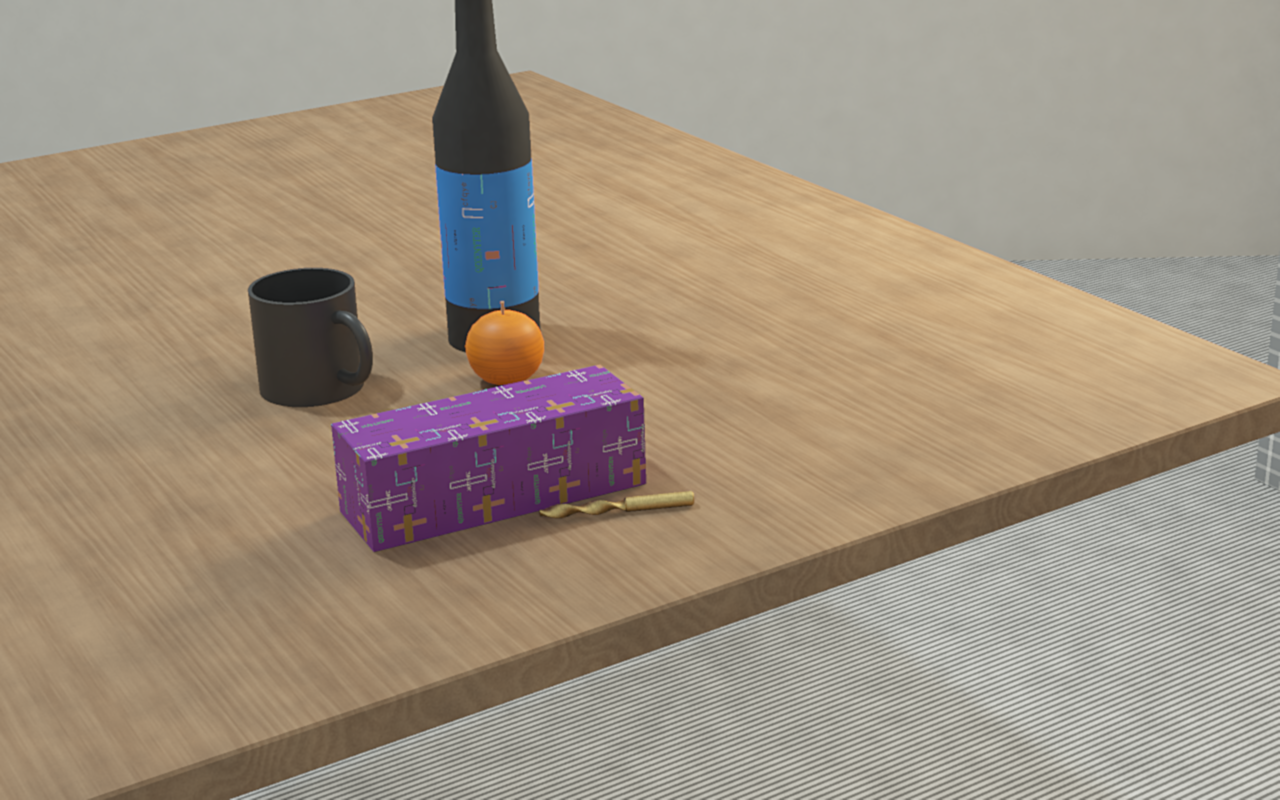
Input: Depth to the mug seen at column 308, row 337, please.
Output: The camera is 1.44 m from the mug seen at column 308, row 337.
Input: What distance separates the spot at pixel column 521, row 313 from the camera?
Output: The depth is 1.54 m.
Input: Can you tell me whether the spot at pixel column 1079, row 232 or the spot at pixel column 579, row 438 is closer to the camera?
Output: Should be the spot at pixel column 579, row 438.
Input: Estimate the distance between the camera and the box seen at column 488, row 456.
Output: It's about 1.26 m away.
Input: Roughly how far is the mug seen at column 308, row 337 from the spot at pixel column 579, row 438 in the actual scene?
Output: Around 0.27 m.
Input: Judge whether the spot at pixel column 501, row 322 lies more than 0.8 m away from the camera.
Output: yes
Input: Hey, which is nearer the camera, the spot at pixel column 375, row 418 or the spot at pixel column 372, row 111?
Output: The spot at pixel column 375, row 418 is closest.
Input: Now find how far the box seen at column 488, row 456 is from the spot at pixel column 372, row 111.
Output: About 1.07 m apart.
